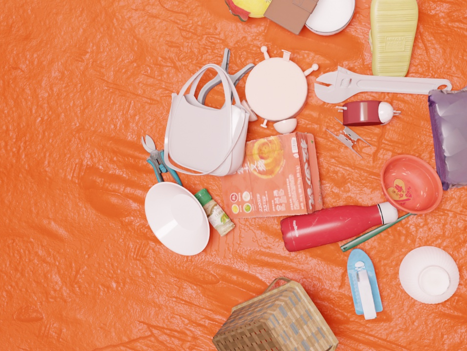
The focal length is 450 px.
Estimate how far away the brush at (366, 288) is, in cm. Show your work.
Opposite edges: (356, 248), (371, 319)
Actual span across the view ≈ 14.9 cm
Span in the image = √((371 - 356)² + (319 - 248)²) = 73 px
Depth = focal length × actual span / span in the image = 450 × 14.9 / 73 = 91.8 cm
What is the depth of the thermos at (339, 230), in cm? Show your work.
Opposite edges: (282, 236), (397, 210)
Actual span across the view ≈ 24.3 cm
Span in the image = √((397 - 282)² + (236 - 210)²) = 118 px
Depth = focal length × actual span / span in the image = 450 × 24.3 / 118 = 92.7 cm
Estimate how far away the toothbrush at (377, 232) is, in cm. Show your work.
Opposite edges: (341, 249), (412, 214)
Actual span across the view ≈ 16.8 cm
Span in the image = √((412 - 341)² + (249 - 214)²) = 79 px
Depth = focal length × actual span / span in the image = 450 × 16.8 / 79 = 95.7 cm
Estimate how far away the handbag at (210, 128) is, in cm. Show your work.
Opposite edges: (211, 63), (210, 175)
Actual span across the view ≈ 23.2 cm
Span in the image = √((211 - 210)² + (175 - 63)²) = 112 px
Depth = focal length × actual span / span in the image = 450 × 23.2 / 112 = 93.2 cm
